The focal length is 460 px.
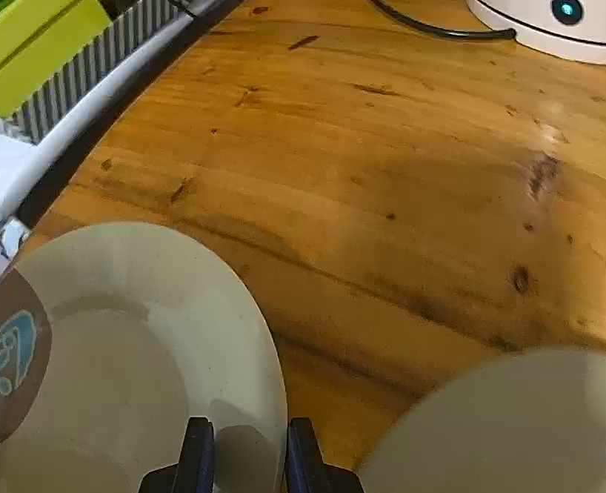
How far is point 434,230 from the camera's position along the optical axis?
191 millimetres

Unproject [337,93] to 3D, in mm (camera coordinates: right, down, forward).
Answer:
(22, -90, 256)

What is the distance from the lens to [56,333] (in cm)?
15.6

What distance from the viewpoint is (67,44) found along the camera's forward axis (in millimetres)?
349

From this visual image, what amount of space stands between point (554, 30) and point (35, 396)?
0.336m

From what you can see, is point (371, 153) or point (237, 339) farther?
point (371, 153)

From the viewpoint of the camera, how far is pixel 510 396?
0.131 m

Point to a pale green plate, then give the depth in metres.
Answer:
[133, 359], 0.146 metres

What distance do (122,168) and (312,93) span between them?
12.5cm

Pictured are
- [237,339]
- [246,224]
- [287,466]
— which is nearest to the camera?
[287,466]

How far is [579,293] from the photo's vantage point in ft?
0.528

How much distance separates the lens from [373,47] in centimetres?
27.7

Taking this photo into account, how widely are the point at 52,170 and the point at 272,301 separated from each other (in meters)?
0.267

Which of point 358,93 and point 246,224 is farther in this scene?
point 358,93

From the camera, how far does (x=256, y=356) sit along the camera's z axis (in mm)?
123

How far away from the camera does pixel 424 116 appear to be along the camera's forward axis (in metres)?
0.231

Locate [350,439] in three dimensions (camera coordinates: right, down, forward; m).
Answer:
(0.018, 0.068, 0.151)

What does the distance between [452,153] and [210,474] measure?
0.598ft
